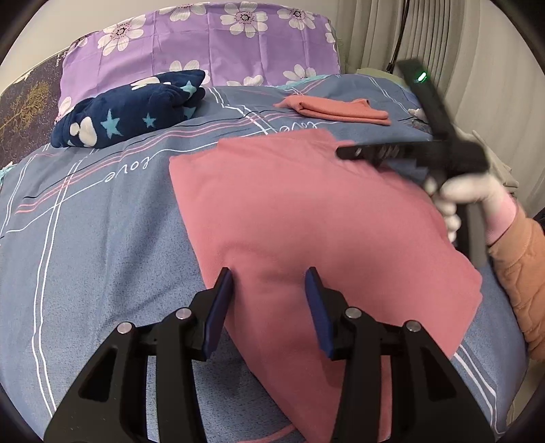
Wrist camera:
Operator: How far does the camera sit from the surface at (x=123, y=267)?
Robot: 12.2 cm
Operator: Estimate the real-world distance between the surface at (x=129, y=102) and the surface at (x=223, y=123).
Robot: 18.3 cm
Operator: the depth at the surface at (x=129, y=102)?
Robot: 25.5 cm
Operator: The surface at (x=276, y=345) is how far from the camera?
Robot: 9.2 cm
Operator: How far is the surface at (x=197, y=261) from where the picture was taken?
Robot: 13.3 cm
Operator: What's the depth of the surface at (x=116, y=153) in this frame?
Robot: 23.7 cm
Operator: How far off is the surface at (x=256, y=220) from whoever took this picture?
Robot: 13.9 cm
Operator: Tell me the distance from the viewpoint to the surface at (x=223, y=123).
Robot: 28.5 cm
